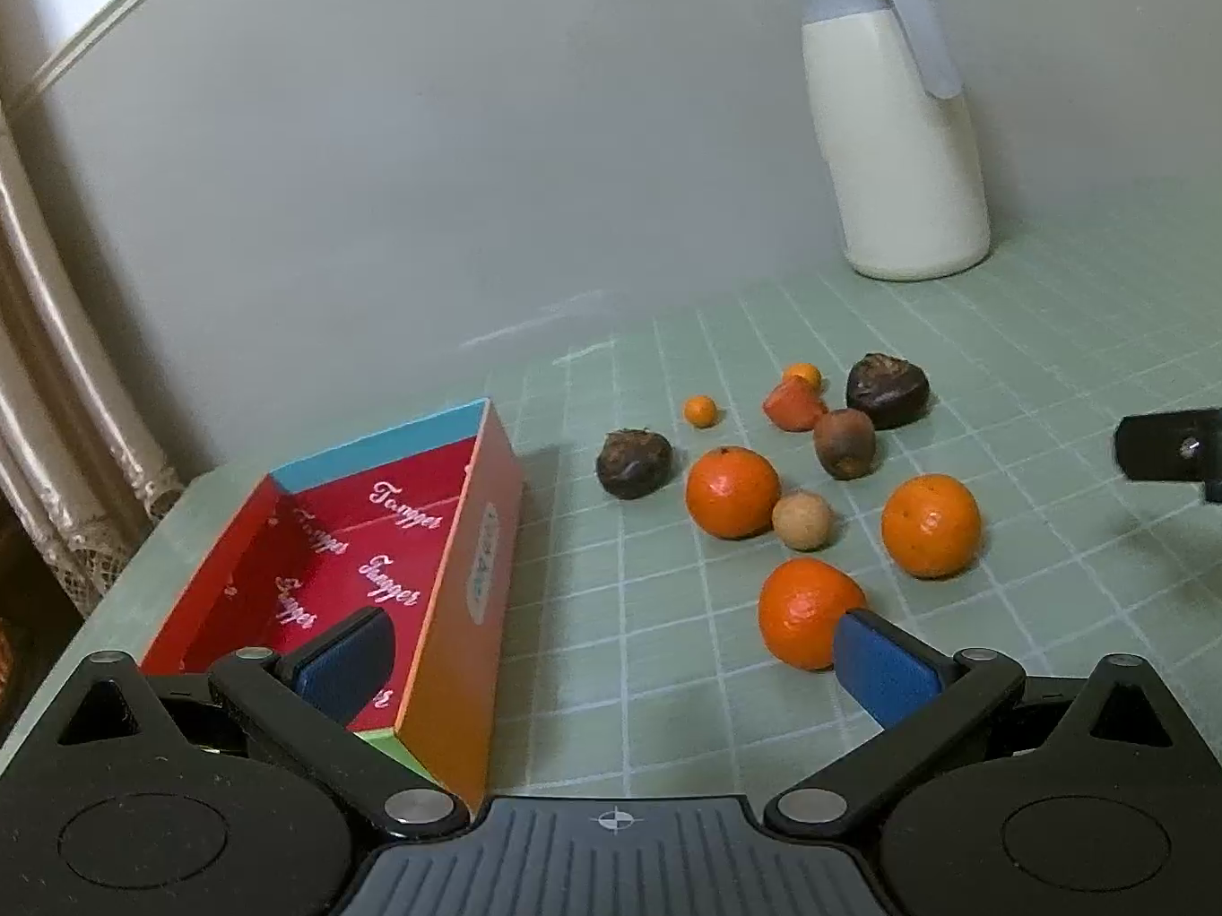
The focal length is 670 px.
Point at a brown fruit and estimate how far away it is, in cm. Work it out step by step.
Location: (844, 443)
Endpoints: (840, 410), (851, 479)
Size in the image = √((851 − 840)² + (479 − 410)²) = 70 px
Actual size ≈ 3.3 cm
Depth = focal length × actual size / size in the image = 670 × 3.3 / 70 = 31.6 cm
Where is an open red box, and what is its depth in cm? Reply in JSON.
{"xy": [367, 559], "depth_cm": 37.4}
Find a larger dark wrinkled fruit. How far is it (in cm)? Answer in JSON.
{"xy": [888, 391], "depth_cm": 31.6}
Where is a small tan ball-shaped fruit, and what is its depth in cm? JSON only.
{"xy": [803, 521], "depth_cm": 26.2}
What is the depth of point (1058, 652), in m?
0.183
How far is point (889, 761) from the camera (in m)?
0.067
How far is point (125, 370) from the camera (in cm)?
64.1
